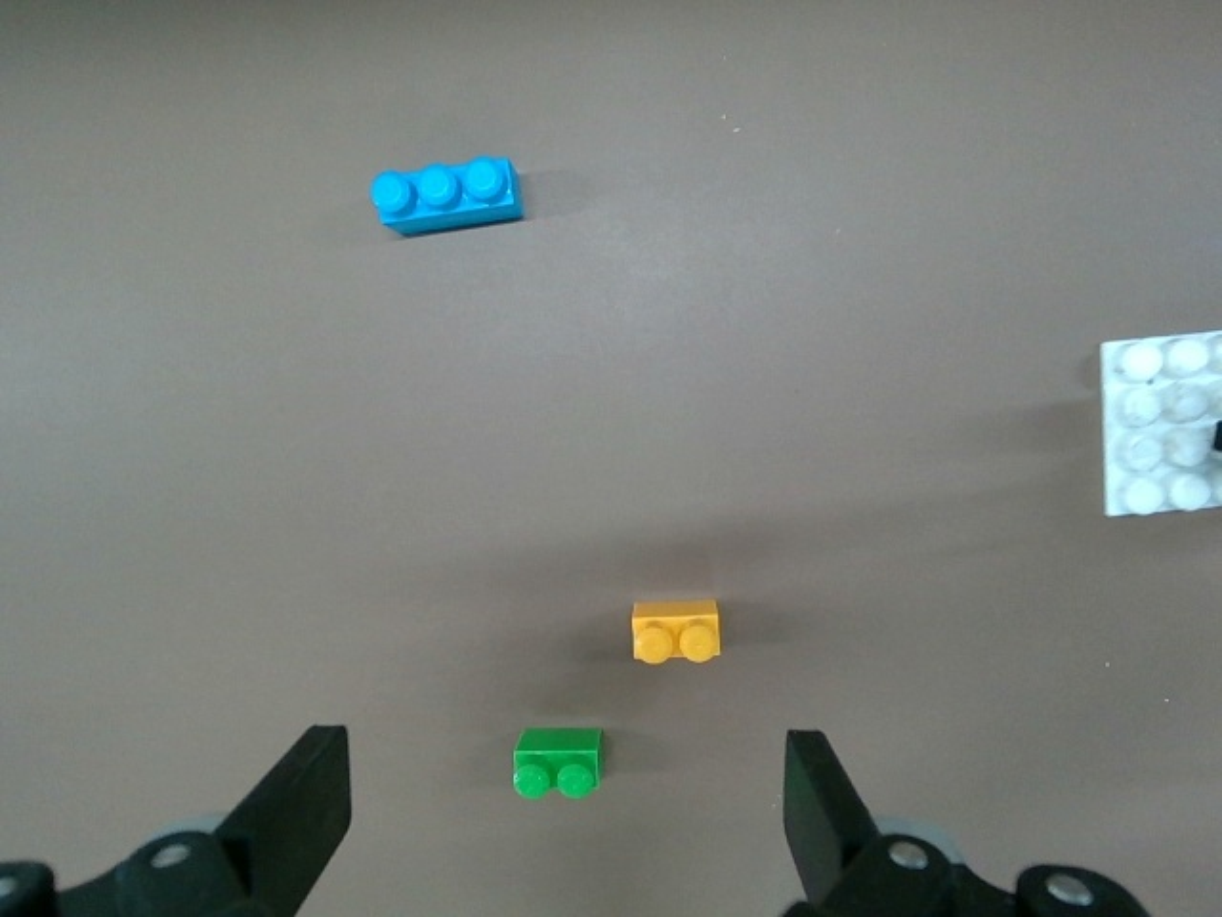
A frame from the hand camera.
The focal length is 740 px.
<question>How long is the yellow block, as best you can tell?</question>
<answer>Approximately 2.4 inches.</answer>
<question>gripper aperture needed for the yellow block?</question>
<answer>Around 1.5 inches across.</answer>
<question>To grasp the blue brick @ 478,191, what opening width is needed?</question>
<answer>Something like 1.7 inches.</answer>
<question>Planning a pinch grasp on the green brick @ 554,759: how wide is it?</question>
<answer>2.6 inches wide.</answer>
<question>how big is the blue brick @ 478,191 lengthwise</question>
<answer>Looks like 3.8 inches.</answer>
